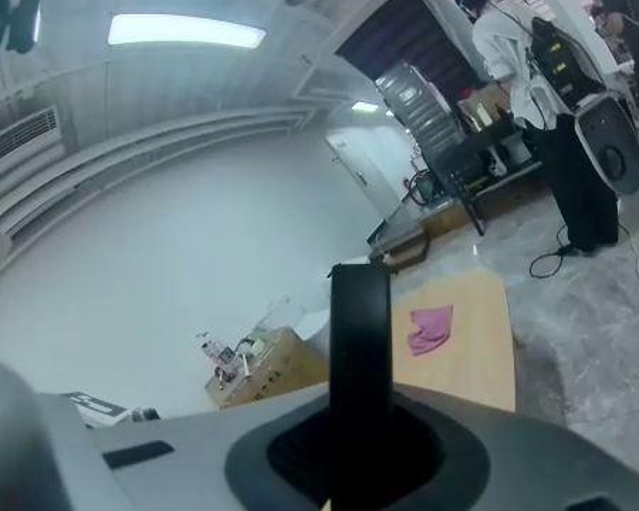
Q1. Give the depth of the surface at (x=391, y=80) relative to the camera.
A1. It's about 203 cm away.

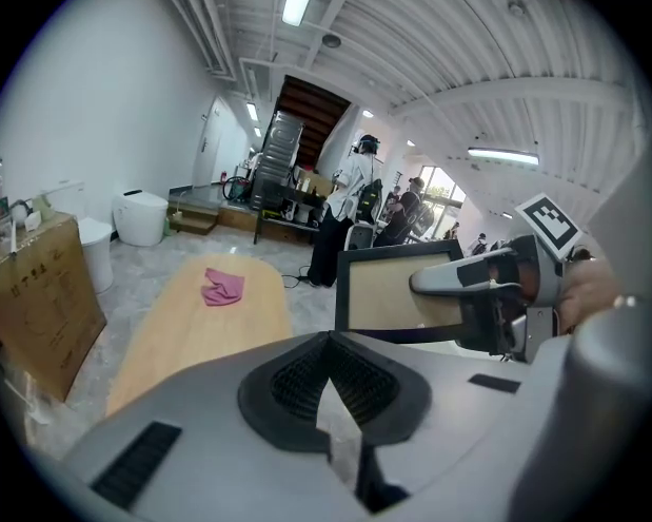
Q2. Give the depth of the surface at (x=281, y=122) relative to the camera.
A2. It's about 196 cm away.

